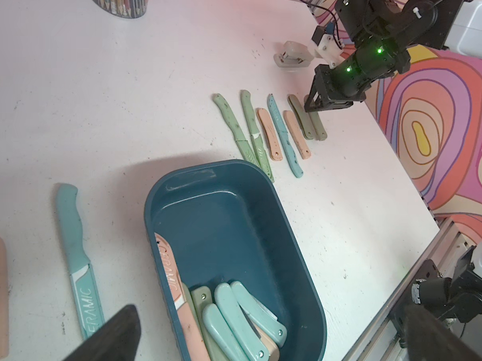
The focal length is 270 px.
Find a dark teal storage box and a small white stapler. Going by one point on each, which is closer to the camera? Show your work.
Dark teal storage box: at (228, 224), depth ≈ 36.2 cm
Small white stapler: at (292, 54), depth ≈ 57.7 cm
Depths: 36.2 < 57.7
Closer: dark teal storage box
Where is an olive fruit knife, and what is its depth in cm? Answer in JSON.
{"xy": [319, 128], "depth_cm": 55.4}
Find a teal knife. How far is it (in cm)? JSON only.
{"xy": [78, 257], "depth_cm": 26.3}
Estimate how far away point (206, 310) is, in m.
0.290
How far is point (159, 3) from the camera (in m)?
0.475
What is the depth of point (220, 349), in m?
0.289
